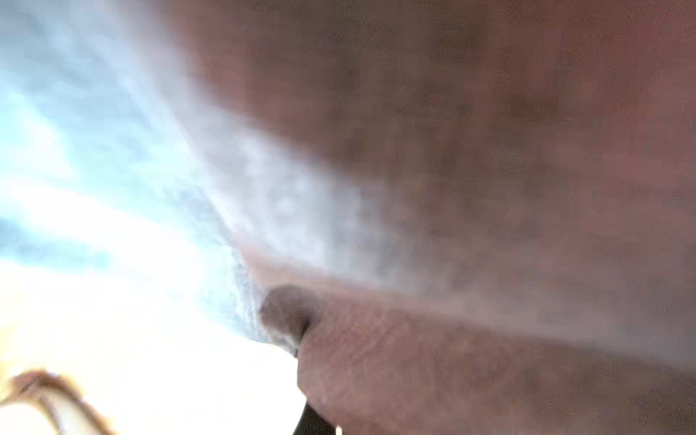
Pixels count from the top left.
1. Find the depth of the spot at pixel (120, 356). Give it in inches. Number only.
4.9
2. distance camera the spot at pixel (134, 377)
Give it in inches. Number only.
5.1
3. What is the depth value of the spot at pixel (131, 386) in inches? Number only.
5.2
